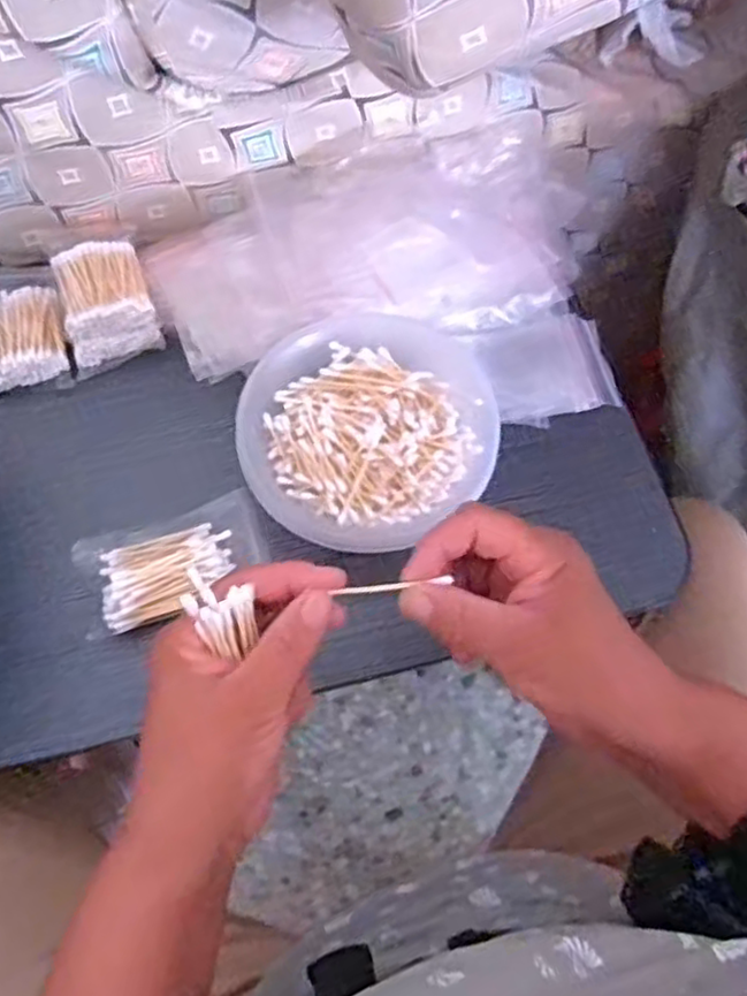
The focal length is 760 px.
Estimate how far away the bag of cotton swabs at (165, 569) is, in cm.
50.1
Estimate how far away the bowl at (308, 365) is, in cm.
52.3
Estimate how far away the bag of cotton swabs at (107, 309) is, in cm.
58.5
